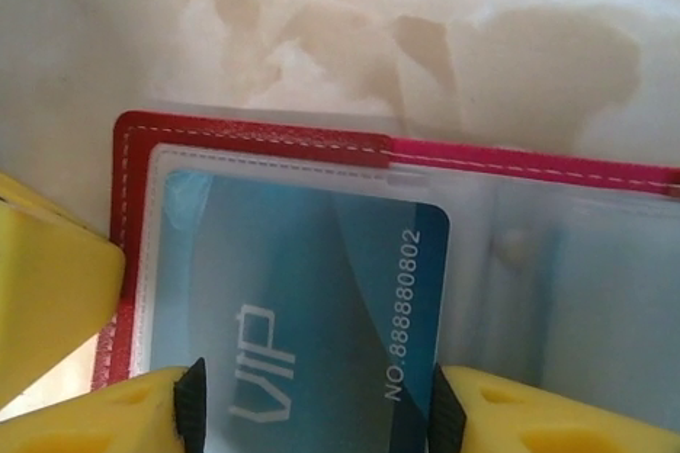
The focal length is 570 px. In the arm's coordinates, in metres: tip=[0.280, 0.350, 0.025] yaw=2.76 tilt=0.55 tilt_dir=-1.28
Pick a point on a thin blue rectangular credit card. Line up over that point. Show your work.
Thin blue rectangular credit card: pixel (305, 289)
Where the gripper would land: (323, 385)
Error right in the picture: about -0.003 m
Error up in the picture: about 0.016 m
Picture right, in the arm's axes = (cos(yaw), sin(yaw)) = (cos(2.76), sin(2.76)) = (-0.928, 0.372)
Picture up, in the arm's axes = (-sin(yaw), cos(yaw)) = (-0.372, -0.928)
Move = error right * picture right + error up * picture up = -0.003 * (-0.928, 0.372) + 0.016 * (-0.372, -0.928) = (-0.003, -0.016) m
New position = tip + move = (0.280, 0.350) + (-0.003, -0.016) = (0.277, 0.334) m
Length of the move = sqrt((-0.003)^2 + (-0.016)^2) = 0.016 m
Lined up to begin with (within 0.02 m)? 0.016 < 0.02, so yes
